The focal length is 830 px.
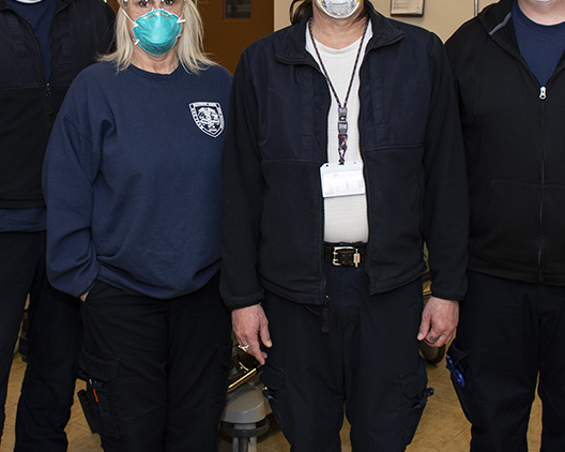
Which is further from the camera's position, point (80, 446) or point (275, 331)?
point (80, 446)

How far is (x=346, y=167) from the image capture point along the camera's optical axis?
5.95ft

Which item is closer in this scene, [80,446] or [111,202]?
[111,202]

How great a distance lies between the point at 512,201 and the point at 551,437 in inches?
24.3

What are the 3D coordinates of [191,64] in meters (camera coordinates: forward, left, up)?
(2.06, 0.23, 0.40)

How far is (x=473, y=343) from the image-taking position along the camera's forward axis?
207 centimetres

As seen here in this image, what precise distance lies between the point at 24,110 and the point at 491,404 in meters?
1.41

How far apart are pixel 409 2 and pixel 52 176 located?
395 cm

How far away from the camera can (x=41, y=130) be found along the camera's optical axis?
2190 millimetres

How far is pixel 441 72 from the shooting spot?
6.09ft

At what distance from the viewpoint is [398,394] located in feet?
6.23

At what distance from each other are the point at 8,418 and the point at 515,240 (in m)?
2.11

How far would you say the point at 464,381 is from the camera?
2.11m

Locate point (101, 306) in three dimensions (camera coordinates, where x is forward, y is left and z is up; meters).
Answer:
(1.98, 0.43, -0.19)

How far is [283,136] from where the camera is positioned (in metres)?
1.82

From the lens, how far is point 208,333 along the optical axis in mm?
2088

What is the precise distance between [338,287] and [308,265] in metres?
0.08

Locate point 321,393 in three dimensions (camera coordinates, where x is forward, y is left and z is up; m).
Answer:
(1.92, -0.09, -0.38)

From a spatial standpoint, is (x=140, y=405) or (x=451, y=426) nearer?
(x=140, y=405)

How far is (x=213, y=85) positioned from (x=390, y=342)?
759mm

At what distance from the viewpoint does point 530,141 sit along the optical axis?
1921 millimetres
